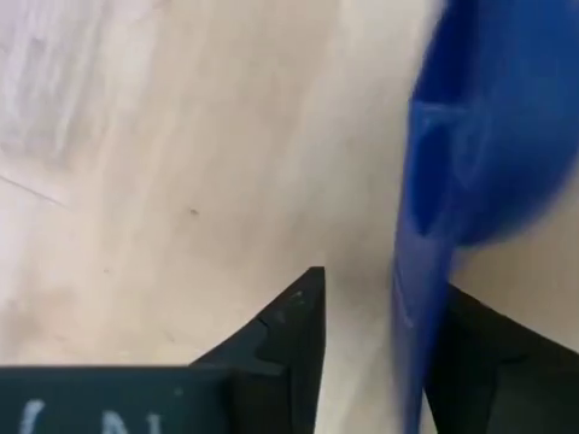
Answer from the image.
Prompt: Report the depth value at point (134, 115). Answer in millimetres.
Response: 123 millimetres

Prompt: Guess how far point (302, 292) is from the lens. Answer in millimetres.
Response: 86 millimetres

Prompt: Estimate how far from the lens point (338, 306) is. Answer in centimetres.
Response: 11.3 centimetres

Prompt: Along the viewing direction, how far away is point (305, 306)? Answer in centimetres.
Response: 7.9 centimetres

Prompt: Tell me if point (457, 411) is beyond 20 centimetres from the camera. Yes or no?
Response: No

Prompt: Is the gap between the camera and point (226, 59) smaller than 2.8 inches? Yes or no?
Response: No

